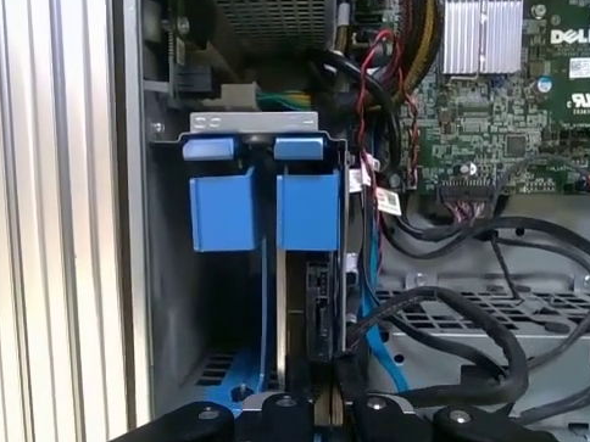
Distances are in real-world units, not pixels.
Distance, the spot at pixel (x=557, y=214) to the spot at pixel (x=244, y=262)? -> 201 mm
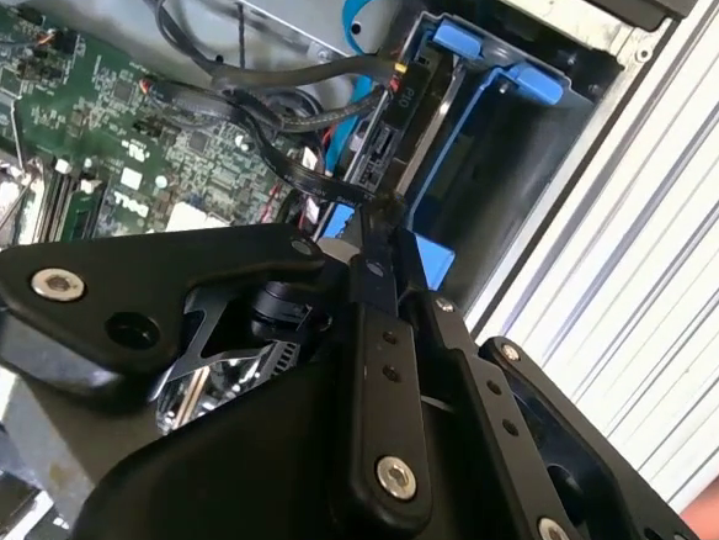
Distance, the spot at pixel (x=208, y=131) to the spot at pixel (x=440, y=405)? -> 280 mm
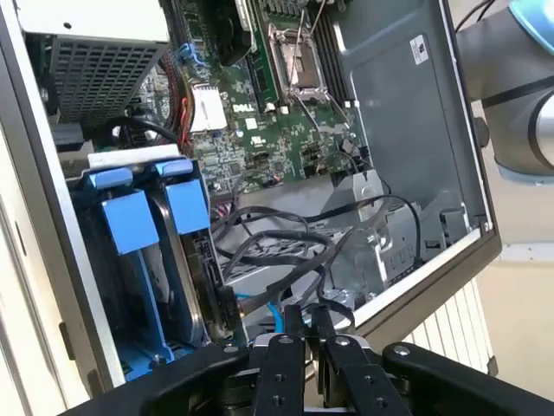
Distance, the spot at pixel (x=215, y=380) to the spot at pixel (x=152, y=257)? -> 120 mm
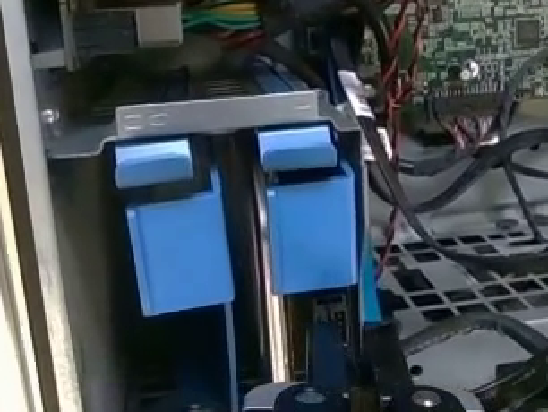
Distance, the spot at pixel (x=305, y=144) to the spot at pixel (x=131, y=165)? -> 38 mm
